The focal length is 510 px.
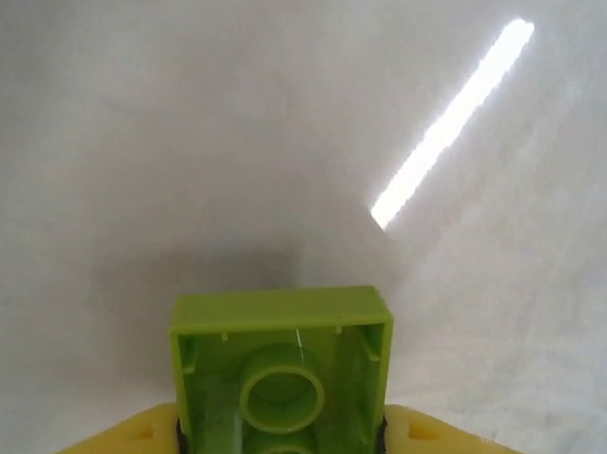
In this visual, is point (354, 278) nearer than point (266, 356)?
No

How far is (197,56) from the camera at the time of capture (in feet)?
0.271

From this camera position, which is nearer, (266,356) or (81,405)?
(266,356)

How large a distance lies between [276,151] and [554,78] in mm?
51

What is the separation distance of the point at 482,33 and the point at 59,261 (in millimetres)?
83

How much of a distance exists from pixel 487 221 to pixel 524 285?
0.68 inches

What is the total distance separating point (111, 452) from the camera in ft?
0.230

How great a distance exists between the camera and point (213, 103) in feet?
0.279

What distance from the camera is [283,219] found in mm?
94

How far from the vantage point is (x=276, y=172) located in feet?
0.297

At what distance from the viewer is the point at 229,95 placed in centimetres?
8.5

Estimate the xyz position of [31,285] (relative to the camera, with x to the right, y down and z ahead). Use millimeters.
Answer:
(-49, 11, 90)

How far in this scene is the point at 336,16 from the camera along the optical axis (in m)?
0.084

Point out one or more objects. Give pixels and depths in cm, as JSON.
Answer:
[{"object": "lime green lego", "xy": [283, 386], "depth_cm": 7.9}]

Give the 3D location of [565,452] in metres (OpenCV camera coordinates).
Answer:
(0.063, 0.054, 0.123)

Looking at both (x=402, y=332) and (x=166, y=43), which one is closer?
(x=166, y=43)

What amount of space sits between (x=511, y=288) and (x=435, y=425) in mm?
38

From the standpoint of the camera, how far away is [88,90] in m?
0.081
